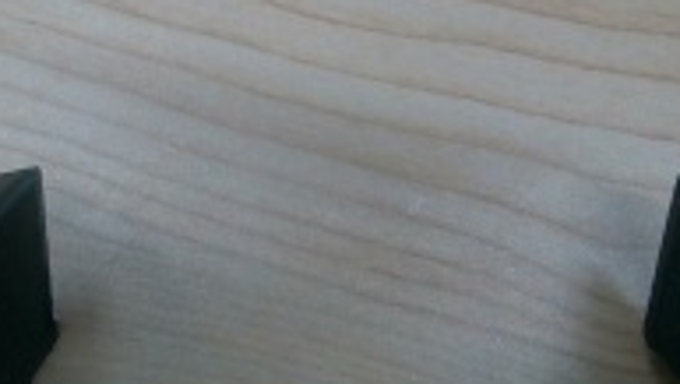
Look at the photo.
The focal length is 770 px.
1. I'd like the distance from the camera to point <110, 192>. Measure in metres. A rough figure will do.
About 0.12 metres.
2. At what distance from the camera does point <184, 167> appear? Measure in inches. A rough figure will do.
About 5 inches.
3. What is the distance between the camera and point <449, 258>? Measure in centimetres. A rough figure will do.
About 12 centimetres.
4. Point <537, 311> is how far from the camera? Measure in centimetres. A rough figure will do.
About 12 centimetres.
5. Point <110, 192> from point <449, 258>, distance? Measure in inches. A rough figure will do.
About 2 inches.
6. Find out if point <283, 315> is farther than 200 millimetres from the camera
No.
